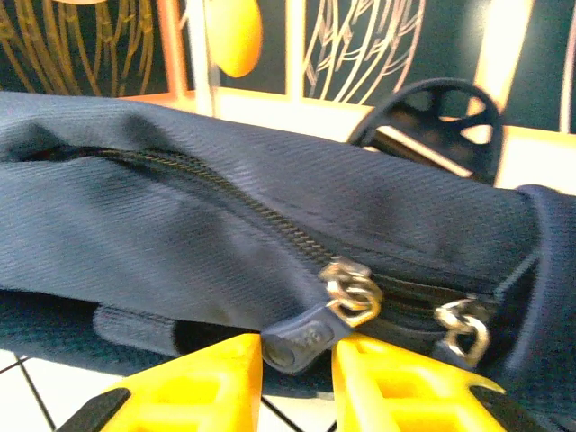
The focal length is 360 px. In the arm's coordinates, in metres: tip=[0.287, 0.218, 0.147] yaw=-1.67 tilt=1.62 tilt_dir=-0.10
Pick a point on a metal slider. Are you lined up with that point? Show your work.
Metal slider: pixel (351, 297)
Spot straight below the gripper: (295, 350)
Error right in the image: about 0.013 m
Error up in the image: about -0.006 m, ignoring height (the point only appears above the landing spot because of the viewpoint)
Image right, in the arm's axes = (cos(yaw), sin(yaw)) = (cos(-1.67), sin(-1.67)) = (-0.099, -0.995)
Image up, in the arm's axes = (-sin(yaw), cos(yaw)) = (0.995, -0.099)
Move = error right * image right + error up * image up = 0.013 * (-0.099, -0.995) + (-0.006) * (0.995, -0.099) = (-0.007, -0.012) m
Target = tip + move = (0.287, 0.218) + (-0.007, -0.012) = (0.280, 0.206) m
Distance to move = sqrt((-0.007)^2 + (-0.012)^2) = 0.014 m
Lined up (within 0.02 m)? 0.014 < 0.02, so yes
